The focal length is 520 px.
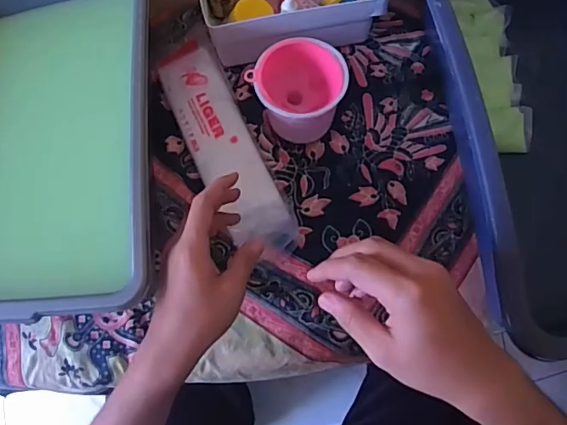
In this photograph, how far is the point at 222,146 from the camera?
21.14 inches

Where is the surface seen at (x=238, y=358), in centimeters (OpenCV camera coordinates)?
(-4.3, 13.9, 48.4)

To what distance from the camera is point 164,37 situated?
608 mm

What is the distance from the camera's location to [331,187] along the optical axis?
1.759ft

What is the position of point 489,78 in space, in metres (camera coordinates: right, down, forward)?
(0.236, -0.151, 0.550)

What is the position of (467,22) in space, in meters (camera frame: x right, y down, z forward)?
(0.225, -0.226, 0.575)

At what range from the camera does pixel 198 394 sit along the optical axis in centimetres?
56.3

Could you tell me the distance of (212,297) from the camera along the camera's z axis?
38.3 cm

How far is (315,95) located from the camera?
52.1cm

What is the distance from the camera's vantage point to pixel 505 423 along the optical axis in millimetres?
311

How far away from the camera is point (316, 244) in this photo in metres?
0.518

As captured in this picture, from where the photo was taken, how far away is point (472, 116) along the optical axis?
0.398m
